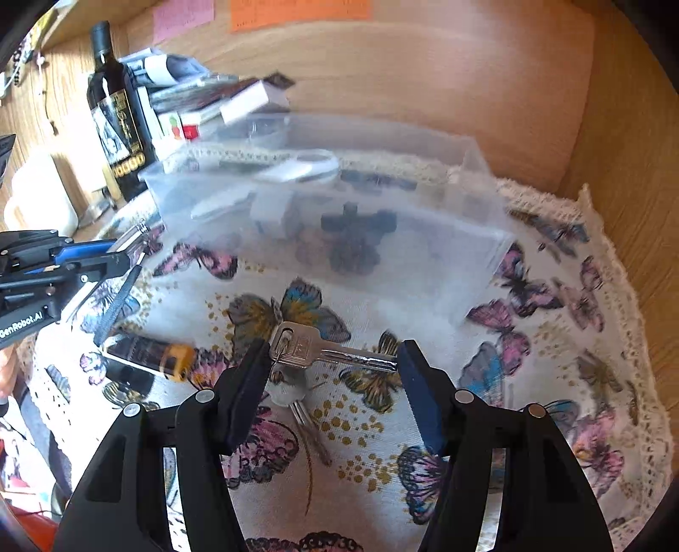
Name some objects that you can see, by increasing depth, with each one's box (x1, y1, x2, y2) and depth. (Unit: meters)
clear plastic box: [140, 114, 513, 323]; 0.119 m
black and orange battery: [101, 333, 196, 382]; 0.127 m

